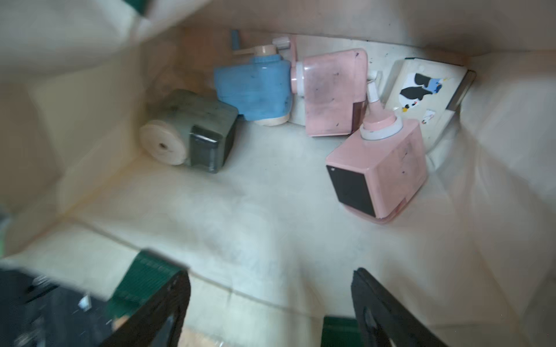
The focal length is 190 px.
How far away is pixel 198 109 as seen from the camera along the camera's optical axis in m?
0.198

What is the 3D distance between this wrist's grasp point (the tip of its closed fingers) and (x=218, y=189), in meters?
0.121

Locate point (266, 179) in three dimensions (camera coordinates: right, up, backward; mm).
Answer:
(-6, -10, -206)

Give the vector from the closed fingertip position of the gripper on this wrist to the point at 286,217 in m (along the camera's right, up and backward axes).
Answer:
(0.013, 0.009, -0.089)

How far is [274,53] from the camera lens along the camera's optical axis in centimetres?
20.0

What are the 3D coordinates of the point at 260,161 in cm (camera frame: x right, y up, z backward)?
(-1.3, 0.9, -21.7)

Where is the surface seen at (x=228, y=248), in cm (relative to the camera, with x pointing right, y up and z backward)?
(-3.8, -6.3, -16.8)

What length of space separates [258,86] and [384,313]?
7.48 inches

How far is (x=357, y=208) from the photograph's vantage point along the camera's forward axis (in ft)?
0.558

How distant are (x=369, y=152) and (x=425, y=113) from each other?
0.245 ft

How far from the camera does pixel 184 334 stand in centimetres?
18.7

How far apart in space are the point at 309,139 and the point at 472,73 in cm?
14.7

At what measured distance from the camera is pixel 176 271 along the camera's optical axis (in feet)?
0.487

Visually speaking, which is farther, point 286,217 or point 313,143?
point 313,143

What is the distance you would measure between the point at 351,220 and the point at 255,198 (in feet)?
0.306

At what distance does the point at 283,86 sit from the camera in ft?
0.652

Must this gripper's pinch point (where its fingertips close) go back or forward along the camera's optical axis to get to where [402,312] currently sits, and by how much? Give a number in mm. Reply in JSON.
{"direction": "back", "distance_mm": 27}

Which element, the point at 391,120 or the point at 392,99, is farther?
the point at 392,99

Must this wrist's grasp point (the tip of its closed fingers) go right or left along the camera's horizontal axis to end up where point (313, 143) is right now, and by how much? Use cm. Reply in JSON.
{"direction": "right", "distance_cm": 4.8}

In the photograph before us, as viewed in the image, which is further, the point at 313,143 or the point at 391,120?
the point at 313,143

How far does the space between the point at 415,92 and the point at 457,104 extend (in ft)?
0.109

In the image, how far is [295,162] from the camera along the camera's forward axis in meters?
0.217

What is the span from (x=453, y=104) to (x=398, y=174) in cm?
7.9

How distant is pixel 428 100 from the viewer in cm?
17.5

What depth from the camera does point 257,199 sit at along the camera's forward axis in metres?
0.194
